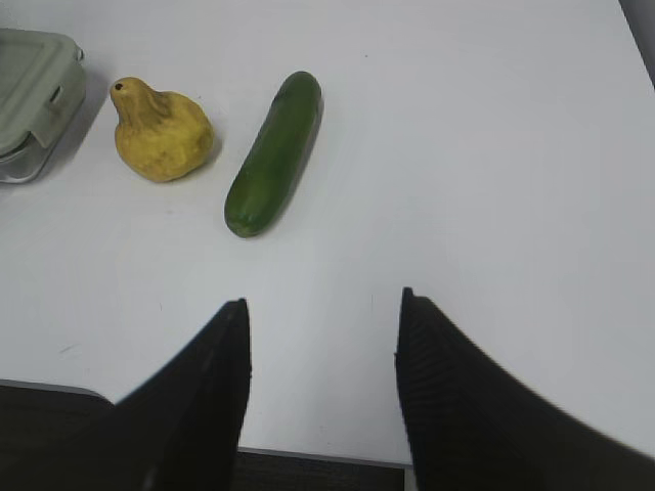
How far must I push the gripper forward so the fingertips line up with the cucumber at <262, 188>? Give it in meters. 0.251
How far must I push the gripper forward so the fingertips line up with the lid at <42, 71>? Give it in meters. 0.327
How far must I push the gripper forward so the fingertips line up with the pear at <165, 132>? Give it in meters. 0.278
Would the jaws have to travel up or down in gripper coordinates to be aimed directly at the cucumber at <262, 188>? down
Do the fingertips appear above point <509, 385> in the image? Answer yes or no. Yes
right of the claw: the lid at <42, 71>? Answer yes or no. No
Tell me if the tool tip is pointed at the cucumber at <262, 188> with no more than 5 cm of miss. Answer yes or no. No
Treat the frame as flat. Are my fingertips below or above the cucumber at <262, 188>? Below
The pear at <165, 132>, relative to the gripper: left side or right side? left
